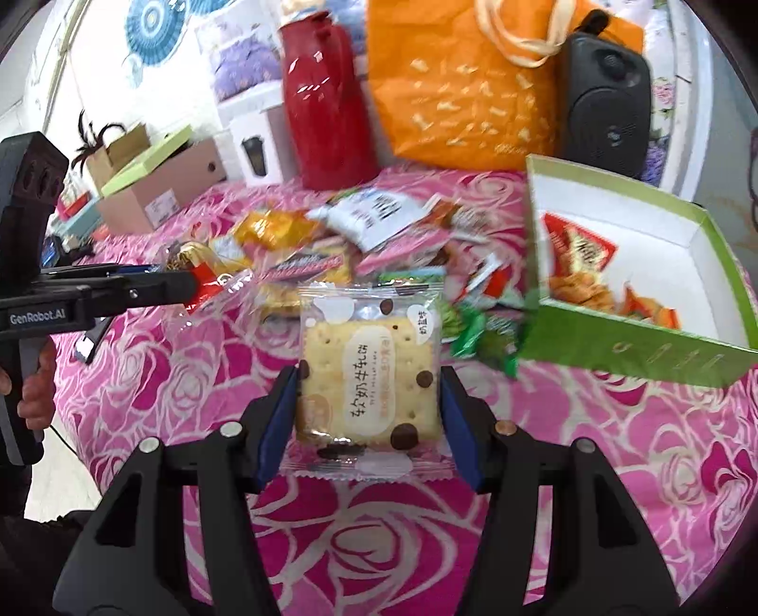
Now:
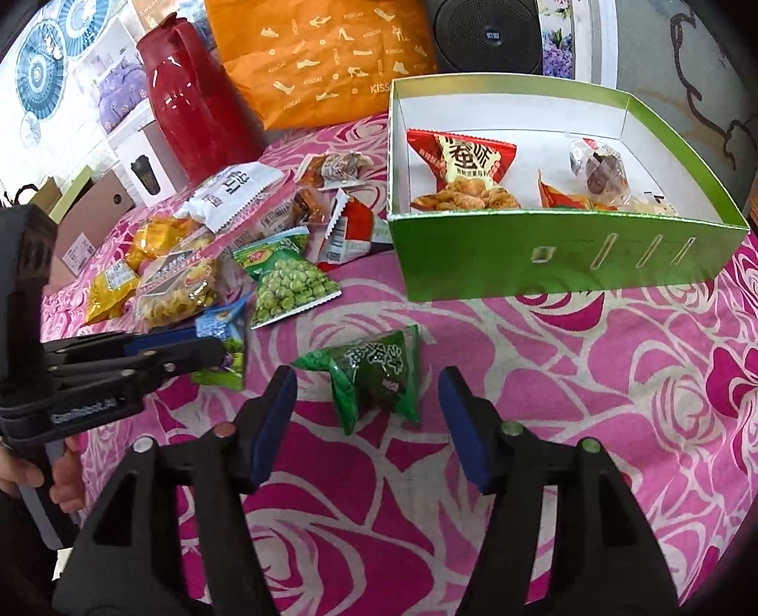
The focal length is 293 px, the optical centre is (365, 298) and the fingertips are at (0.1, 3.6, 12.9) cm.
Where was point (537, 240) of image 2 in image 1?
[622, 337]
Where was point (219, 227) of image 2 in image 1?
[370, 247]
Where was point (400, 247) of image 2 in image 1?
[535, 322]
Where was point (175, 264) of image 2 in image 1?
[306, 262]
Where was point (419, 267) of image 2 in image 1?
[539, 336]
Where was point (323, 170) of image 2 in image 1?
[455, 219]
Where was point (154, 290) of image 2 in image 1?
[280, 280]
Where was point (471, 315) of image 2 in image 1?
[559, 377]
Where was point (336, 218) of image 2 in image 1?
[483, 277]
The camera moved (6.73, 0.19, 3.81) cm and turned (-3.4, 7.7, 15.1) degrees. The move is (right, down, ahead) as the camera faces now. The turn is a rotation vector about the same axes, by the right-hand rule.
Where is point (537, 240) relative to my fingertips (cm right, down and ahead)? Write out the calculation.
Same point in image 1: (622, 337)
Lens distortion: too large to triangulate
Depth by eye ~ 11.3 cm
Right of the camera ~ 7.7 cm
Down from the camera ~ -2.6 cm
Offset = (right, down, depth) - fingertips = (7.7, -2.6, 11.3) - (0.1, 3.6, 12.9) = (7.6, -6.2, -1.6) cm
Is that point where the fingertips would close? no
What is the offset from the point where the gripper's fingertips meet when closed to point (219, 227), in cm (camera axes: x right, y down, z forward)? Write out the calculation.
Same point in image 1: (370, 247)
Lens distortion: too large to triangulate
Depth by eye ~ 19.0 cm
Right of the camera ~ -10.7 cm
Down from the camera ~ -5.2 cm
Offset = (right, down, depth) - fingertips = (-10.7, -5.2, 19.0) - (0.1, 3.6, 12.9) = (-10.8, -8.8, 6.1) cm
Is that point where the fingertips would close? no
